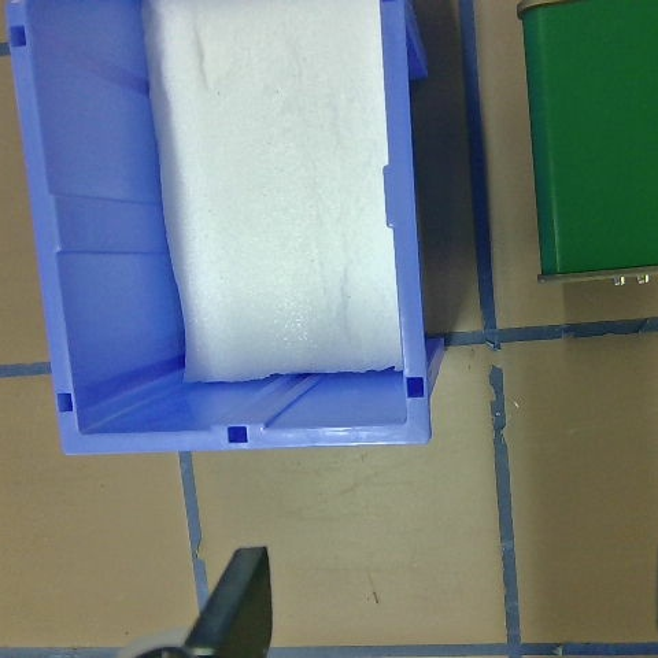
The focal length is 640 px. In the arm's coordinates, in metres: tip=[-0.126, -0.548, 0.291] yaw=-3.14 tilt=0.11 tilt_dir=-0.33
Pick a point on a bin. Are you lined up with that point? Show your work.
Bin: pixel (114, 321)
Going straight down, the gripper lands at: (473, 379)
Offset right in the image ≈ -0.210 m
Offset up in the image ≈ 0.049 m
Image right, in the arm's axes = (cos(yaw), sin(yaw)) = (cos(-3.14), sin(-3.14)) = (-1.000, -0.002)
Image up, in the arm's axes = (-sin(yaw), cos(yaw)) = (0.002, -1.000)
Move = offset right × image right + offset up × image up = -0.210 × (-1.000, -0.002) + 0.049 × (0.002, -1.000) = (0.210, -0.049) m
New position = tip + move = (-0.126, -0.548) + (0.210, -0.049) = (0.084, -0.597) m
Length of the move = √(0.210² + (-0.049)²) = 0.216 m
Lined up (within 0.02 m)? 0.216 ≥ 0.02, so no
